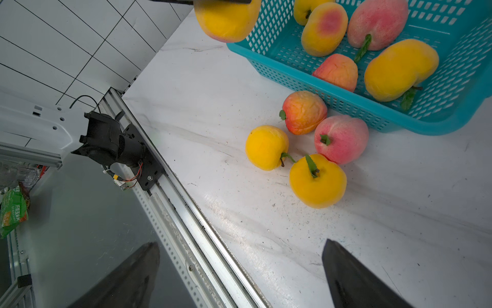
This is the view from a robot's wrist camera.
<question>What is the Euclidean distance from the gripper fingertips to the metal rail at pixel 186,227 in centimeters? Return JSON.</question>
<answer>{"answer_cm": 31.2}</answer>
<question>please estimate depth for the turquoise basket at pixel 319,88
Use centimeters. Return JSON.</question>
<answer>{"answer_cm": 24.1}</answer>
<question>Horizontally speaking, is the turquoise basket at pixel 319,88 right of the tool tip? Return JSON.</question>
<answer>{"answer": true}</answer>
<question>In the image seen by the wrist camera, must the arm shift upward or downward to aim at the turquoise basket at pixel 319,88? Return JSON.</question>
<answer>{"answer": "up"}</answer>
